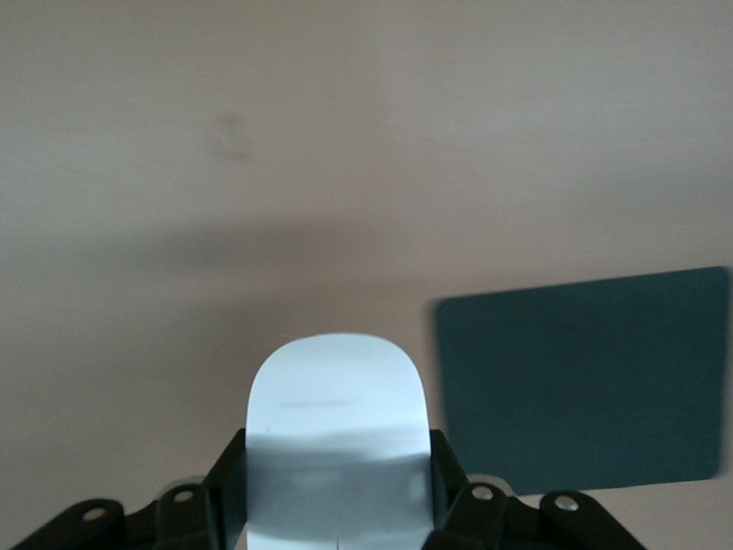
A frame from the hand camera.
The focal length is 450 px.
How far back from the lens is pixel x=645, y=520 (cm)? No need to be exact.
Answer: 33 centimetres
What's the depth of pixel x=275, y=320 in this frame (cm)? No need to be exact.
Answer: 30 centimetres
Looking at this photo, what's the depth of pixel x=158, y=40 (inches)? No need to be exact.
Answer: 10 inches
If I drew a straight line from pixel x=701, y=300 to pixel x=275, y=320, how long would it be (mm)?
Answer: 286 millimetres
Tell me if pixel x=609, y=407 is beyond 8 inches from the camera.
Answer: yep
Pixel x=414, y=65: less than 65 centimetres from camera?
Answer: yep
